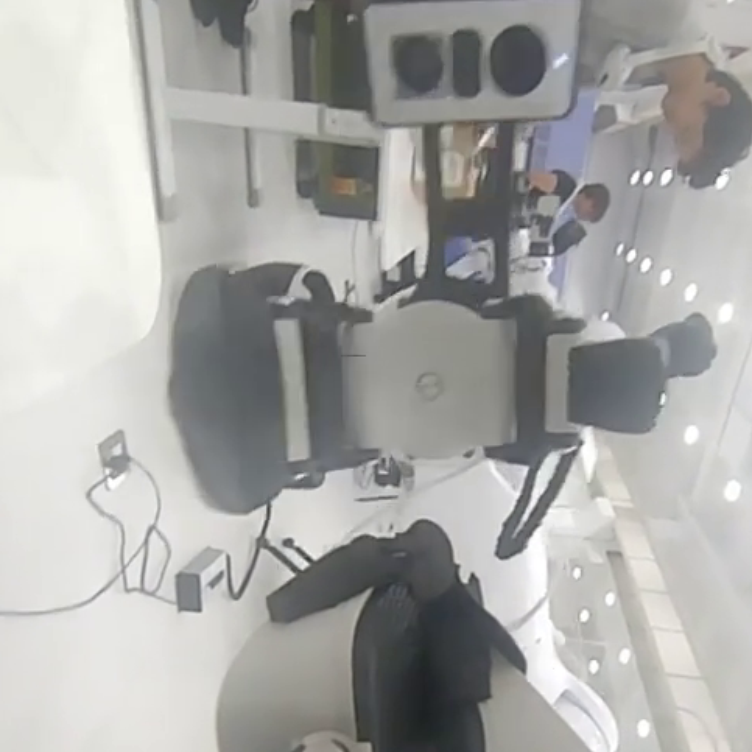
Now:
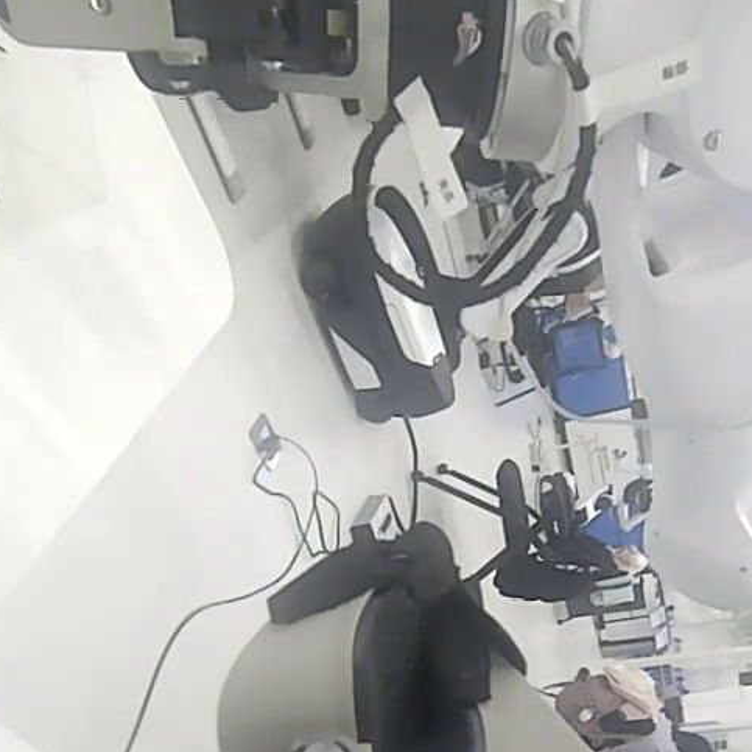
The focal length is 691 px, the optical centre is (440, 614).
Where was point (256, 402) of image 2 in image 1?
[116, 417]
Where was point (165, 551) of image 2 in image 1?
out of view
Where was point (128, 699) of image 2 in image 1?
out of view
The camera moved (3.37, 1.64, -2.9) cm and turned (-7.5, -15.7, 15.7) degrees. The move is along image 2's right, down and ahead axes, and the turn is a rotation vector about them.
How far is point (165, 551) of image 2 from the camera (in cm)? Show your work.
Match in image 1: out of view, so can't triangulate
Depth by eye: about 144.2 cm
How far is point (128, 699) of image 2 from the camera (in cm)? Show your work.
Match in image 1: out of view, so can't triangulate
Depth by eye: about 129.5 cm
